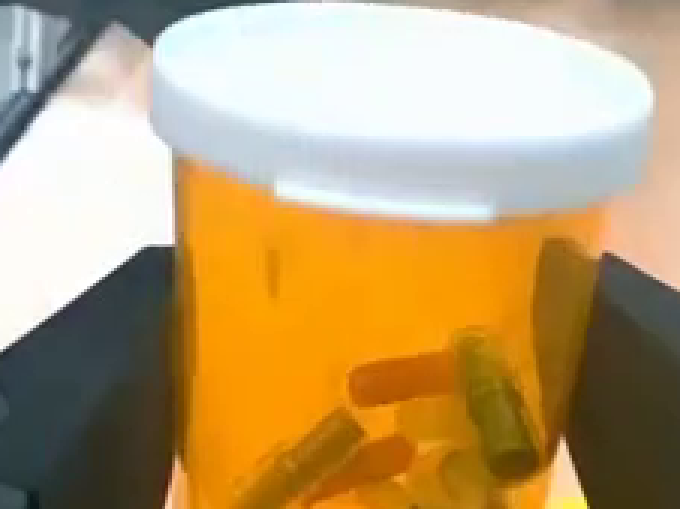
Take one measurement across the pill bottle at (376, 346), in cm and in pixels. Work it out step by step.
Real span: about 3.7 cm
Opposite edges: (179, 346), (579, 346)
Apparent span = 579 - 179 = 400 px
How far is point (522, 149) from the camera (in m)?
0.080
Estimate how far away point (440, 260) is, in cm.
8.0
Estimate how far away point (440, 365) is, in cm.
8.2
